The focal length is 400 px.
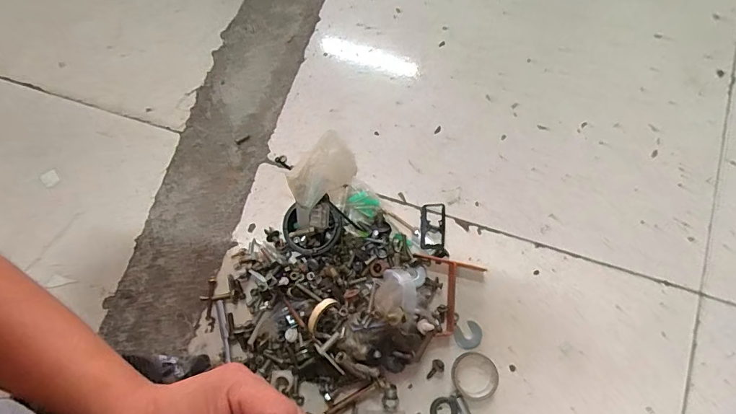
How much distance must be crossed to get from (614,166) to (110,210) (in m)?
0.71

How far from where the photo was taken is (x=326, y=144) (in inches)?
20.60

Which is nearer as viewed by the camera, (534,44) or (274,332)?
(274,332)

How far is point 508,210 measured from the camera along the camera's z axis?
548 millimetres

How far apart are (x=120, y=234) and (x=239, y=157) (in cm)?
19.3

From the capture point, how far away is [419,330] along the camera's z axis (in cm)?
48.3

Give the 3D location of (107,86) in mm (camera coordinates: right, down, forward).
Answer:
(-394, -183, 609)

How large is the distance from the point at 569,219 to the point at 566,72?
23.1cm

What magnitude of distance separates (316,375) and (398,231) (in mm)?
207

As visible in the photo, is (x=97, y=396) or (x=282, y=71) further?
(x=282, y=71)

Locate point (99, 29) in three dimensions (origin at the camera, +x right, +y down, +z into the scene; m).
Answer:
(-0.451, -0.299, 0.677)

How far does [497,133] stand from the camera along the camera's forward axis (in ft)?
1.88

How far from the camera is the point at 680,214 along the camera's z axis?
0.55 m

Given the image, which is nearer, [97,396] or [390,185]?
[97,396]

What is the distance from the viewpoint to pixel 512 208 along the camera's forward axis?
1.798 ft

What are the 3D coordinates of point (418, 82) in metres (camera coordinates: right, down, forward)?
(0.075, -0.187, 0.605)

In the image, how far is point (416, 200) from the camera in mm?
549

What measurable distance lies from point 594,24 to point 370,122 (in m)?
0.39

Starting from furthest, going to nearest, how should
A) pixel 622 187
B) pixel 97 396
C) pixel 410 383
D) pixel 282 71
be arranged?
pixel 282 71 > pixel 622 187 > pixel 410 383 > pixel 97 396

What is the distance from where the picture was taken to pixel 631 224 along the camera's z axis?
542 mm

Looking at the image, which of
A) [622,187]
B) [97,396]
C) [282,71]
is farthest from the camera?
[282,71]

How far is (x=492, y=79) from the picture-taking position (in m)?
0.60

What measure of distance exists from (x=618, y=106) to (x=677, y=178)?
0.13m
